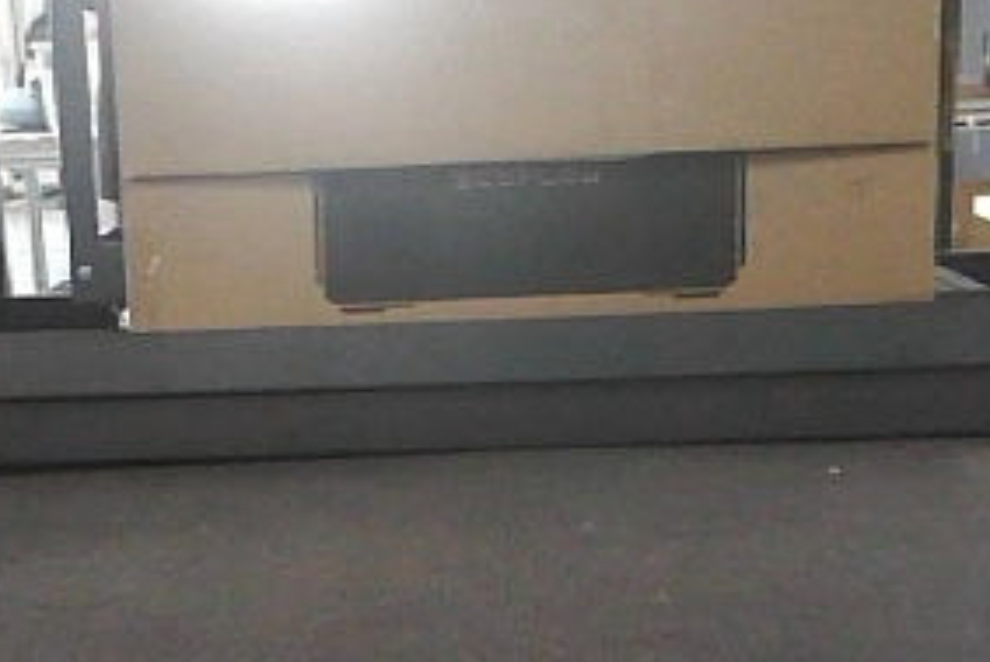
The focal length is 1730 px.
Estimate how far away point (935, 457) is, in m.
0.911
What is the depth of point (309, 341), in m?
0.925
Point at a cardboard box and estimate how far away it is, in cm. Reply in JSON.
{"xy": [736, 57], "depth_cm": 97.6}
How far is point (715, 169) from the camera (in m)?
1.004
